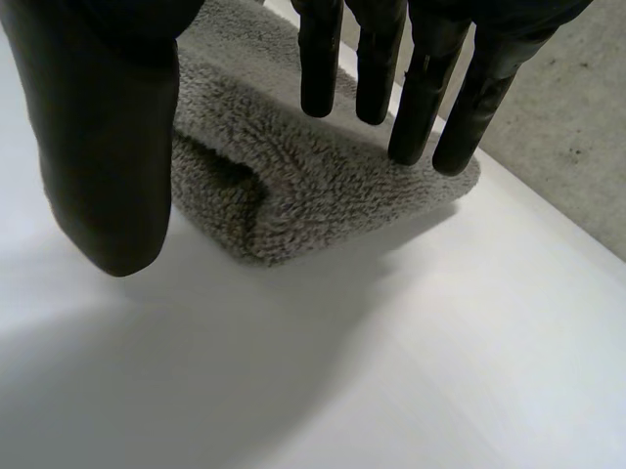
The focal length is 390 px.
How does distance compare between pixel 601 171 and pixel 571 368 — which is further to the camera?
pixel 601 171

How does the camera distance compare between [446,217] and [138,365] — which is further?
[446,217]

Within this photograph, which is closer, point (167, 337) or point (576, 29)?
point (167, 337)

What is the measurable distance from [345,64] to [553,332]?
495mm

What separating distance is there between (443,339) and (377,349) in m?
0.062

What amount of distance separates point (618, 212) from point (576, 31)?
0.257 meters

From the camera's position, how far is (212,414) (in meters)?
0.191

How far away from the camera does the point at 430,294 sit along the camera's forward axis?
1.011ft

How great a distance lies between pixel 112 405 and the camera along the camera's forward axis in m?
0.177

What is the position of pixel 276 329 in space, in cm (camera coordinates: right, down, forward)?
(-2.0, 5.9, 22.9)

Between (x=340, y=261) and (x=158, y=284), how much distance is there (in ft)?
0.429

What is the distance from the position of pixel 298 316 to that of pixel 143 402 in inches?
3.87

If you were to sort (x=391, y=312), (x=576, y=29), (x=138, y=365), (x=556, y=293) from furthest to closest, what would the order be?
(x=576, y=29) > (x=556, y=293) > (x=391, y=312) > (x=138, y=365)

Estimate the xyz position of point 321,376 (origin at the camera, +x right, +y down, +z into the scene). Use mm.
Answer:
(7, 85, 224)

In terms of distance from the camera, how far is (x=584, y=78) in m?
0.529

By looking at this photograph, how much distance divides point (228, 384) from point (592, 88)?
23.94 inches

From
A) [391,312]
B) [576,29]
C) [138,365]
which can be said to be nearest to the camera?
[138,365]

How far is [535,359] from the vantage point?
0.312 metres

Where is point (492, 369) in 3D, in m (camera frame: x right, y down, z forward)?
(0.136, 0.103, 0.285)

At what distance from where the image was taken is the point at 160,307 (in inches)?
8.20

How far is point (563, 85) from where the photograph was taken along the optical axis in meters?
0.544

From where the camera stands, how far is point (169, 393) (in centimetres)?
18.9

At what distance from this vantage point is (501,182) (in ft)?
1.801
